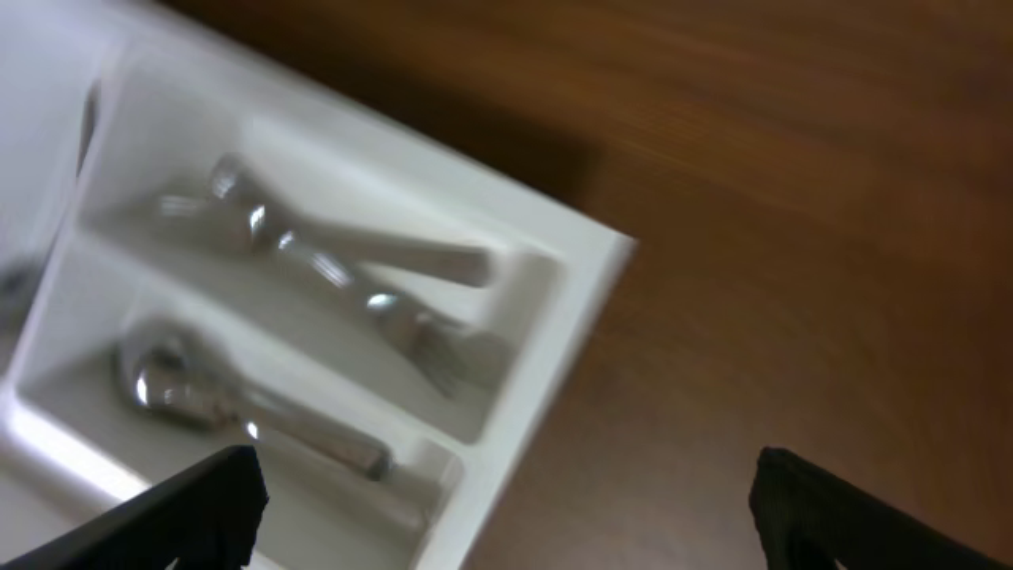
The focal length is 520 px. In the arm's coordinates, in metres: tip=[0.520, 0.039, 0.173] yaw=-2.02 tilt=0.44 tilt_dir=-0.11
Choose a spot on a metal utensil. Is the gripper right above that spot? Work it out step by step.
Metal utensil: pixel (178, 380)
Going straight down, the gripper lands at: (549, 358)
Gap right in the picture ≈ -0.221 m
Gap up in the picture ≈ -0.029 m
Picture right, in the arm's axes = (cos(yaw), sin(yaw)) = (cos(-2.02), sin(-2.02)) = (-0.434, -0.901)
Picture up, in the arm's axes = (-sin(yaw), cos(yaw)) = (0.901, -0.434)
Move = gap right × picture right + gap up × picture up = -0.221 × (-0.434, -0.901) + (-0.029) × (0.901, -0.434) = (0.070, 0.212) m
Goal = tip + move = (0.520, 0.039) + (0.070, 0.212) = (0.590, 0.251) m
Distance to move = √(0.070² + 0.212²) = 0.223 m
Lined up (within 0.02 m)? 0.223 ≥ 0.02, so no
